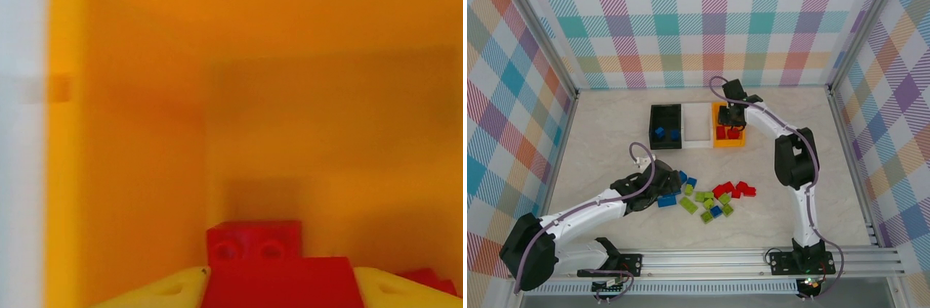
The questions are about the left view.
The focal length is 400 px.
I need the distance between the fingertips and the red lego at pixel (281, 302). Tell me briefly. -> About 2.0 cm from the red lego at pixel (281, 302).
